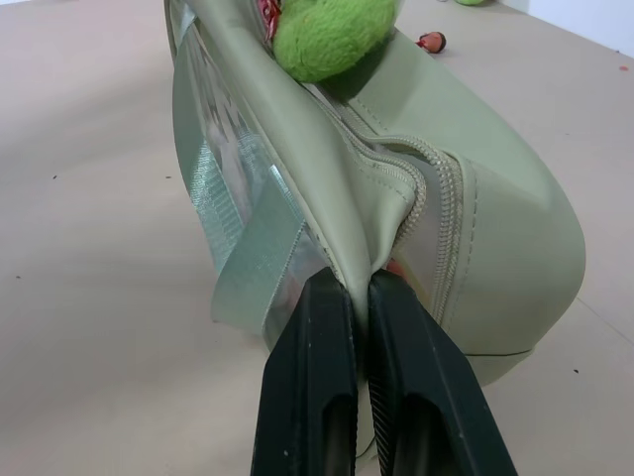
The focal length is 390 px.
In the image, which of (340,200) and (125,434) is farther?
(125,434)

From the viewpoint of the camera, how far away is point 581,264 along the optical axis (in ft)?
0.360

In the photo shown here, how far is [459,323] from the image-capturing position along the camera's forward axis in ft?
0.357

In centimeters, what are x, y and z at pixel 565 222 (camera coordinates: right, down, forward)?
(6.8, -0.4, 10.5)

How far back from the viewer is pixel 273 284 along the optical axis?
0.128m

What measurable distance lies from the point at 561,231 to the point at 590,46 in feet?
1.754

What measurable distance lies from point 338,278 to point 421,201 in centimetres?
3.0

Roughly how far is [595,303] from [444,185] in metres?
0.211

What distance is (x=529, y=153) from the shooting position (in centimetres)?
10.8

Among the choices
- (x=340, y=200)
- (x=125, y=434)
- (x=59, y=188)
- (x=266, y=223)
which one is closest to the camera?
(x=340, y=200)

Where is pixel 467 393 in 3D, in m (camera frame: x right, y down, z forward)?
(0.025, 0.025, 0.062)

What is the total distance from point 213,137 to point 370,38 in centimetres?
8.5

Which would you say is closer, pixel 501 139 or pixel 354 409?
pixel 354 409

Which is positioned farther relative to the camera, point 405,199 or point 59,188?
point 59,188

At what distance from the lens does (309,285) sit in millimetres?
82

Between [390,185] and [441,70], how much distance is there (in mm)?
57

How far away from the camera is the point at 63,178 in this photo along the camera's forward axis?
12.54 inches

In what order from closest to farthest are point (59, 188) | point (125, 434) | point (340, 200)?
point (340, 200)
point (125, 434)
point (59, 188)

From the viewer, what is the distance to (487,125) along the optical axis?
115mm

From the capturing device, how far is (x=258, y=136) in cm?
11.8

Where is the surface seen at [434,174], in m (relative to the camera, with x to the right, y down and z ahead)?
(0.029, -0.016, 0.095)

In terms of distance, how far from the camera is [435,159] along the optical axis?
9.4 centimetres

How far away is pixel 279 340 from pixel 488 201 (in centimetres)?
6.3
